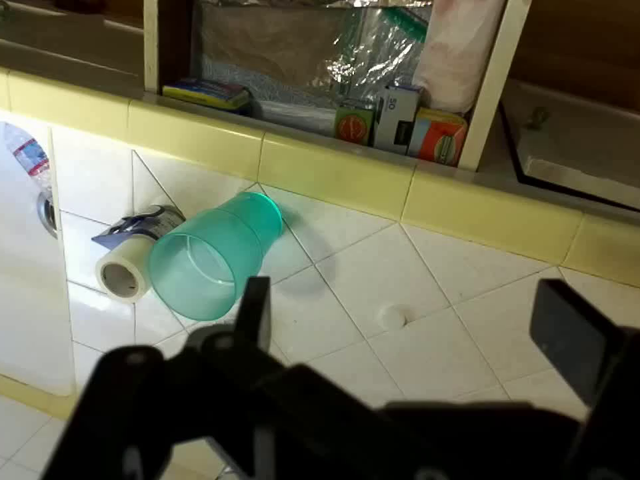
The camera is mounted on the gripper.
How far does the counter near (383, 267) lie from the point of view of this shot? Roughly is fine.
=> Depth: 20 inches.
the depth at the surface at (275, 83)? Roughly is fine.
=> About 26 inches.
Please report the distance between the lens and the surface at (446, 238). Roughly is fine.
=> Looks like 19 inches.
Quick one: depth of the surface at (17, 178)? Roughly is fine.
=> Depth: 25 inches.
